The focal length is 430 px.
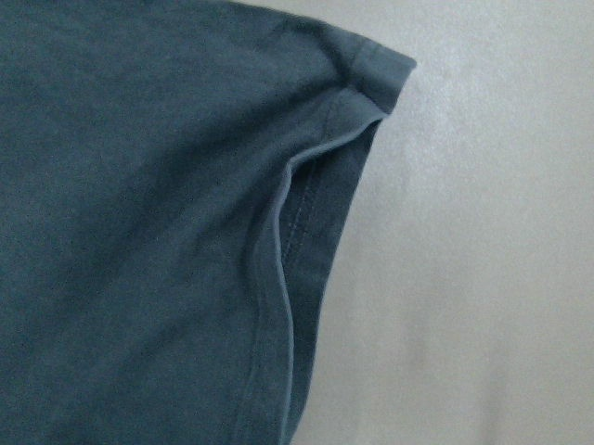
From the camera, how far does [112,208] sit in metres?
0.170

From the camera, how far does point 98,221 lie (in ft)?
0.556

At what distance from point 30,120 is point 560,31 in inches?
9.68

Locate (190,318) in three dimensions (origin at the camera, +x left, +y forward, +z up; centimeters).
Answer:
(4.3, 17.2, -3.9)

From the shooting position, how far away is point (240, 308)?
175 millimetres

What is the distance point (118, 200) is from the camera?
171 mm

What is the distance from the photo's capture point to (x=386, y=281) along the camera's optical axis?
188 mm

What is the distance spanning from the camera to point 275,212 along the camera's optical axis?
0.588ft

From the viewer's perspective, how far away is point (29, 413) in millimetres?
161

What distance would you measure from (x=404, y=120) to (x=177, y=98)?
100 mm

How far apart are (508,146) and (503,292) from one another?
0.223 ft

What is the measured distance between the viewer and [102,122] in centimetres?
17.7

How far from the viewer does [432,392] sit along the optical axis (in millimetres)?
185

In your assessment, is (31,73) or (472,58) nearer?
(31,73)

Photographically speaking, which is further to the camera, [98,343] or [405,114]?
[405,114]

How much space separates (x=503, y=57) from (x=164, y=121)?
16.0 cm

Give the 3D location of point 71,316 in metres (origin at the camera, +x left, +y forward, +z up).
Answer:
(0.089, 0.167, -0.037)

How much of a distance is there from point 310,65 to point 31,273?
14.1 centimetres

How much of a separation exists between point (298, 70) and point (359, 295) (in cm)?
10.1

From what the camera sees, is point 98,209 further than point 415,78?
No

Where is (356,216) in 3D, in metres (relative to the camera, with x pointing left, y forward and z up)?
(-0.026, 0.189, 0.002)
